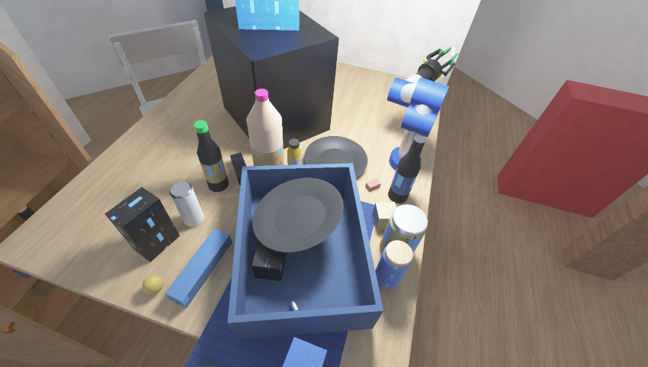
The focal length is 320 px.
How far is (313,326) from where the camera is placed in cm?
65.8

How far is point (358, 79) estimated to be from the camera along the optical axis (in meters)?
1.37

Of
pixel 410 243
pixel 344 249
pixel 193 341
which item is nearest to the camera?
pixel 410 243

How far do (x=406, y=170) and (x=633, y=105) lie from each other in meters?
1.51

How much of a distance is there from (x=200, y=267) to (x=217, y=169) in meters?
0.27

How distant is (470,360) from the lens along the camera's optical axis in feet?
4.84

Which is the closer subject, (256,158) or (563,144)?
(256,158)

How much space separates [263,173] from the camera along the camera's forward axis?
855 mm

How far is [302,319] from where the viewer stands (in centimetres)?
62.0

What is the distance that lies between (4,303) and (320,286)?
1.33 meters

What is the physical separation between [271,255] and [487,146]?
2.25 metres

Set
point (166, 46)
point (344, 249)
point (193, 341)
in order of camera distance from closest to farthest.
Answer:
point (344, 249), point (193, 341), point (166, 46)

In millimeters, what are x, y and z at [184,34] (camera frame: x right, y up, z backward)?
(-737, 785, -1673)

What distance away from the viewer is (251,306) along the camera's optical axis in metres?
0.73

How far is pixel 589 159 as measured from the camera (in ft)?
5.81

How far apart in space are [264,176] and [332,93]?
1.207 feet

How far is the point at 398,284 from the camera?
77.0 centimetres

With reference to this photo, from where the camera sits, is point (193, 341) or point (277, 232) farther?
point (193, 341)

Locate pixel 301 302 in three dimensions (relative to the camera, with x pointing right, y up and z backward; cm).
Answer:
(-5.3, -27.8, -74.1)

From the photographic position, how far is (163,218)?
29.56 inches

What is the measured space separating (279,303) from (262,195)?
1.053 feet

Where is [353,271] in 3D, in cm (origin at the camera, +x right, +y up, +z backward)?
(7.4, -22.2, -79.7)
